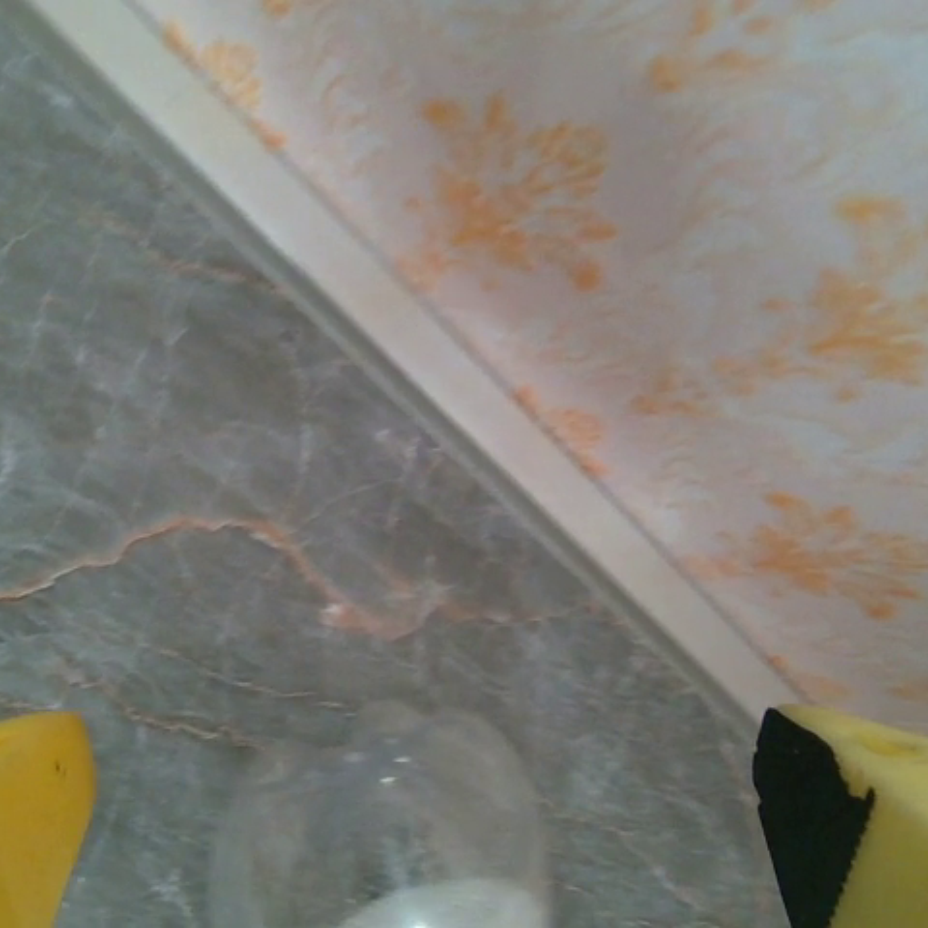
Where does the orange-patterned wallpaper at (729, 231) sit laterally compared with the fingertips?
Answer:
It comes to 0.067m to the right.
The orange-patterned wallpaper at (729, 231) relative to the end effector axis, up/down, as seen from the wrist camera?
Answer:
The orange-patterned wallpaper at (729, 231) is 0.047m up.
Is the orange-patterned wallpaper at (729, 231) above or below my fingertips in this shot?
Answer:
The orange-patterned wallpaper at (729, 231) appears above the fingertips in the shot.
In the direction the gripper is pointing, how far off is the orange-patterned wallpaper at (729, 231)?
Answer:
It's 0.101m.
